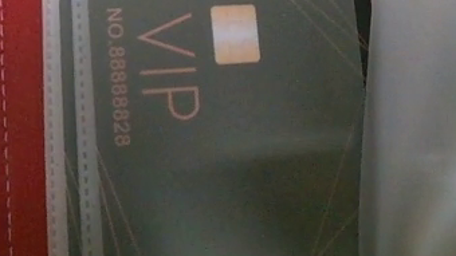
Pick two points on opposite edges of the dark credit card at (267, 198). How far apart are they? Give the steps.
Real span ≈ 4.5 cm
Endpoints: (102, 208), (357, 194)
Span in the image = √((357 - 102)² + (208 - 194)²) = 255 px
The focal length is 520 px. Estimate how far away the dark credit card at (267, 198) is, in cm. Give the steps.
Depth = focal length · real span / span in the image = 520 · 4.5 / 255 = 9.2 cm
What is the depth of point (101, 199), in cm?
9.2
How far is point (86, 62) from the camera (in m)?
0.095
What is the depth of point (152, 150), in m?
0.093
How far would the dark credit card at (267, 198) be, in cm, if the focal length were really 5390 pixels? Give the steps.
Depth = focal length · real span / span in the image = 5390 · 4.5 / 255 = 95.1 cm
